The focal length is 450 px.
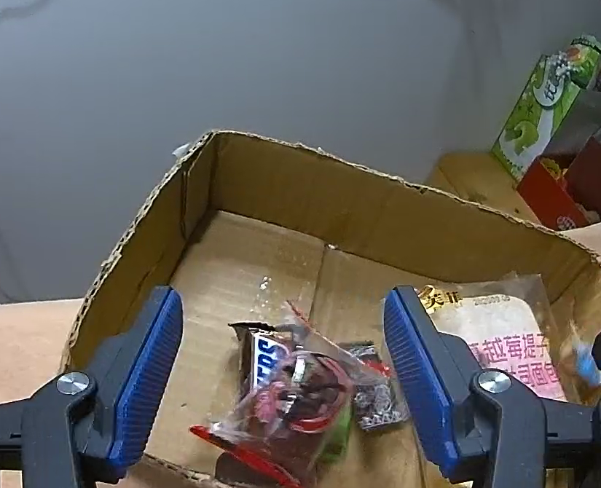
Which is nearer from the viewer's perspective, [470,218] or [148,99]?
[470,218]

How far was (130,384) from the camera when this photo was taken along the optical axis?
0.267 ft

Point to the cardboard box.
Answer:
(366,199)

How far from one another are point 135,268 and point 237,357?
0.07 metres

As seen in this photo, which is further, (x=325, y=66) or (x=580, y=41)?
(x=580, y=41)

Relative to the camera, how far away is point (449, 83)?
70.7 centimetres

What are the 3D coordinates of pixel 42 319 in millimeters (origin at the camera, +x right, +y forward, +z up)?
(-134, 205, -44)

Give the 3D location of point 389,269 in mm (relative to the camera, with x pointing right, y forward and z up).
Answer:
(56, 280, -17)

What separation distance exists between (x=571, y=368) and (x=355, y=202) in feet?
0.51

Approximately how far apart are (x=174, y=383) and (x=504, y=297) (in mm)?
175

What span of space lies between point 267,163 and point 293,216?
39 mm

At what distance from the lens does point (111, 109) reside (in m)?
0.54

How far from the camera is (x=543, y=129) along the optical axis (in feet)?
2.49

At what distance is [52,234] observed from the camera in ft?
2.23

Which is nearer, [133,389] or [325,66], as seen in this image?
[133,389]

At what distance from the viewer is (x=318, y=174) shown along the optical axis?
0.808 ft

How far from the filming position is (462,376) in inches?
3.34

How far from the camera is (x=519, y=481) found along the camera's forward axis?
0.185 ft
